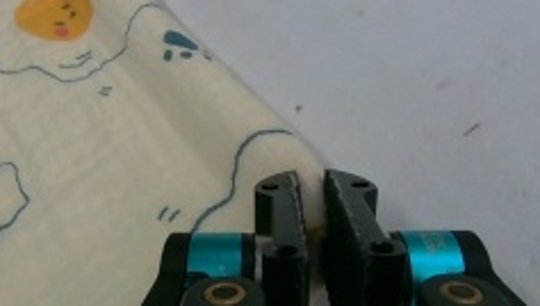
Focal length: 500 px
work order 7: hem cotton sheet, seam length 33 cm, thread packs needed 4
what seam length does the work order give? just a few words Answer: 33 cm
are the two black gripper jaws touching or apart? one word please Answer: apart
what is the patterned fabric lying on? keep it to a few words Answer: a plain pale surface
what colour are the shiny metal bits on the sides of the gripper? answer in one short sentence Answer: they're a bright teal blue.
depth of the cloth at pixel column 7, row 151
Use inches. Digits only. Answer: 6.2
